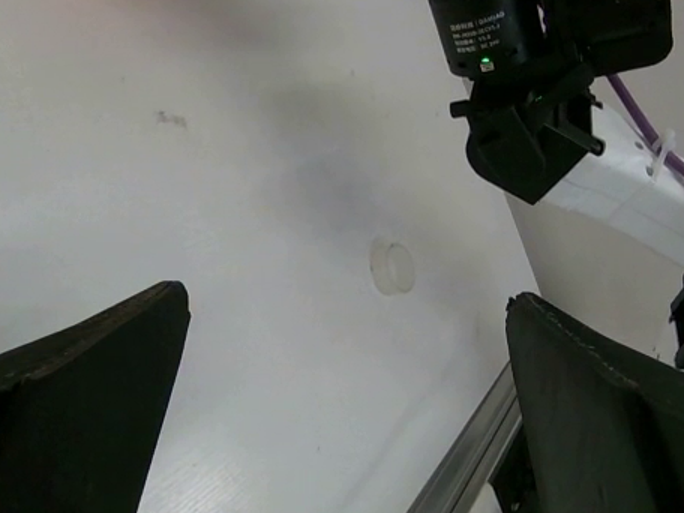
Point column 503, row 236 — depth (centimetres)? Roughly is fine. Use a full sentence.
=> The range from the camera to point column 503, row 236 is 85cm.
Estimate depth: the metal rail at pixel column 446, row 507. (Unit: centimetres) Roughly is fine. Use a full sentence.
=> The camera depth at the metal rail at pixel column 446, row 507 is 58cm.
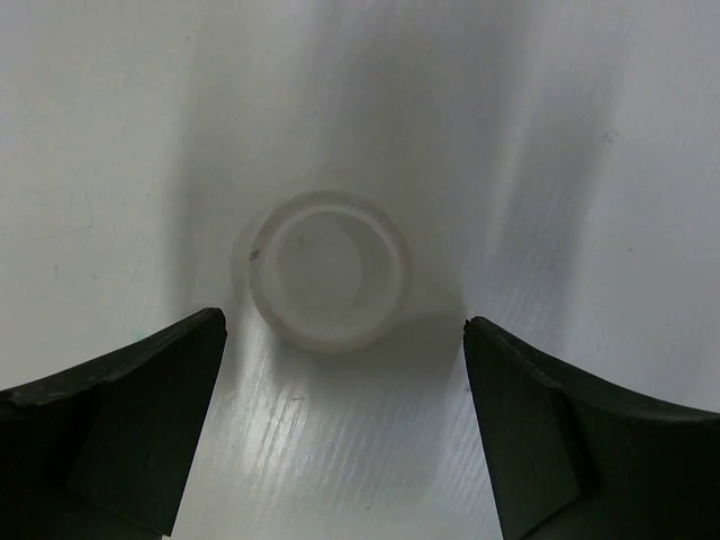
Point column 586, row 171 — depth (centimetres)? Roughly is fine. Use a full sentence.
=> The range from the camera to point column 586, row 171 is 15cm.
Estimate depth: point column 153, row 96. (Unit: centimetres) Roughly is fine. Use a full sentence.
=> The camera depth at point column 153, row 96 is 14cm.
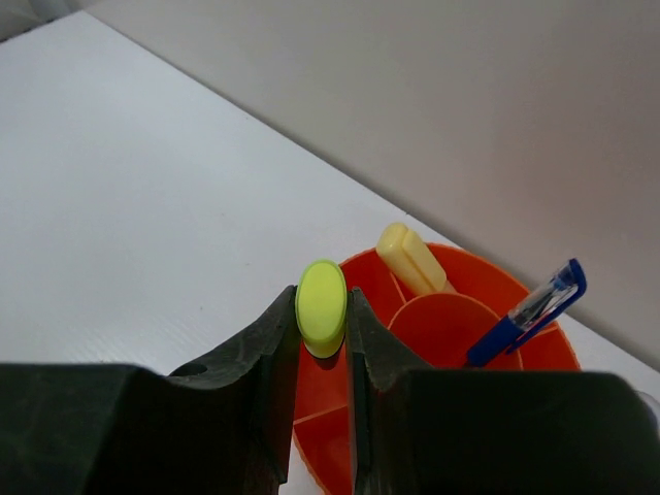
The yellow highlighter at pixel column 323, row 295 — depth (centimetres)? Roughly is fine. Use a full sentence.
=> The range from the camera to the yellow highlighter at pixel column 323, row 295 is 12cm.
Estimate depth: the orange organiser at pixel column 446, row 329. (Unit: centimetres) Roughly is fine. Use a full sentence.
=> The camera depth at the orange organiser at pixel column 446, row 329 is 20cm.
